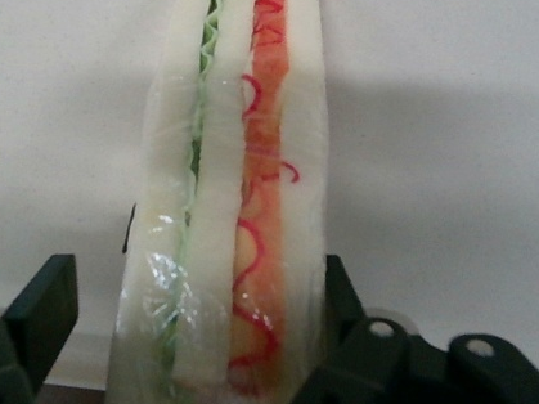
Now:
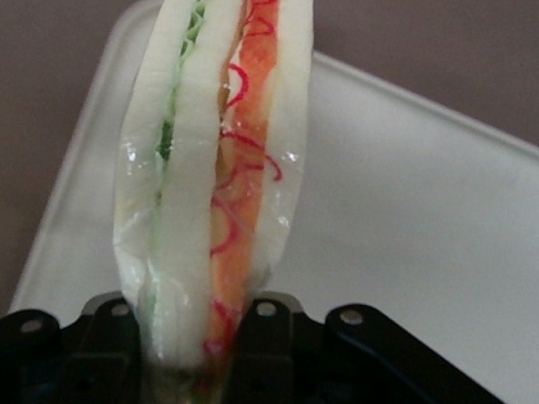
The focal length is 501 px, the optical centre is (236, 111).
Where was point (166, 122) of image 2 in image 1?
moved
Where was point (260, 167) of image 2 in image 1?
moved
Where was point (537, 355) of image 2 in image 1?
[531, 99]
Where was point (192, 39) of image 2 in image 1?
moved
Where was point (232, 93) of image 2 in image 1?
moved
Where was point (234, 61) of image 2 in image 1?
moved
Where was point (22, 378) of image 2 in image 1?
on the gripper
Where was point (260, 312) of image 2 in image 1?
on the gripper
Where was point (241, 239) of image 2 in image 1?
moved
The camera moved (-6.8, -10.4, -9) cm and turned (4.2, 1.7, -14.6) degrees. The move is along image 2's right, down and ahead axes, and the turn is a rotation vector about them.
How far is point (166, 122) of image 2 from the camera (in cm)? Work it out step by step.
Match in image 1: it moved, so can't triangulate
Depth by eye ≈ 13.6 cm
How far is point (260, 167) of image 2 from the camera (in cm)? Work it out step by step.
Match in image 1: it moved, so can't triangulate
Depth by eye ≈ 13.2 cm
